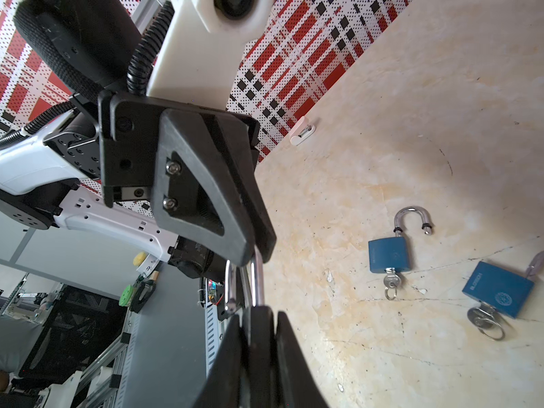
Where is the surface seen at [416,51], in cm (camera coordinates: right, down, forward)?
(28.1, -28.0, 46.6)

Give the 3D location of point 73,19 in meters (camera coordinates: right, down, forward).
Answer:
(-0.121, -0.105, 0.128)

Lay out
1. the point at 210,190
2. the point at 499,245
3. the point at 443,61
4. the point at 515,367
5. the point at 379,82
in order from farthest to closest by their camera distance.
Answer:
1. the point at 379,82
2. the point at 443,61
3. the point at 499,245
4. the point at 515,367
5. the point at 210,190

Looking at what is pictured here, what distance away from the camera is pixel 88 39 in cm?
13.5

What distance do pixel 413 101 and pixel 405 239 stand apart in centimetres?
24.8

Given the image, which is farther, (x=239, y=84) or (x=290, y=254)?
(x=239, y=84)

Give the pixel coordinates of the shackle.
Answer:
(230, 282)

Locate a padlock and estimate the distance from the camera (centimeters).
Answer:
(255,282), 9.2 centimeters

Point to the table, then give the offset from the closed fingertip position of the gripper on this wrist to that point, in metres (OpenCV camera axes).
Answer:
[419, 105], offset (0.253, -0.203, 0.305)

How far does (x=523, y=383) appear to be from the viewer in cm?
20.2

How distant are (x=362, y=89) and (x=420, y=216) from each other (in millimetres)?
327

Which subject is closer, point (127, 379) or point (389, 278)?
point (389, 278)

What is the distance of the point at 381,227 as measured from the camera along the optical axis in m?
0.343

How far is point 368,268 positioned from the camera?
328 mm

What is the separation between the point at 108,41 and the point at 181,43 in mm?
74

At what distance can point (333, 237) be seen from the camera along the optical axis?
388mm

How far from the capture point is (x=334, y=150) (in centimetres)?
48.8

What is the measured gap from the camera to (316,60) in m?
0.634

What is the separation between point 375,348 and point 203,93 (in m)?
0.307

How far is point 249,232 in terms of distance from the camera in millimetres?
94
